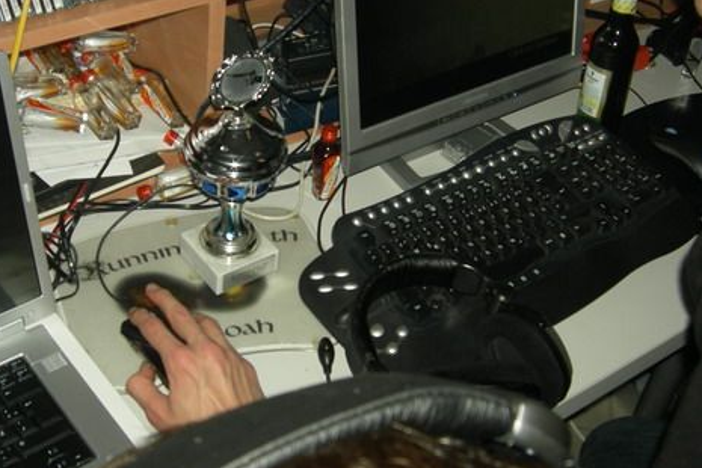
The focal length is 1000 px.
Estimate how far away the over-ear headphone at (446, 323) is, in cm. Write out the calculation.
Edge pixels: (347, 320), (570, 362)
Real size across the line of sight ≈ 22.1 cm
Size in pixels = √((570 − 347)² + (362 − 320)²) = 227 px
Depth = focal length × real size / size in pixels = 1000 × 22.1 / 227 = 97.4 cm
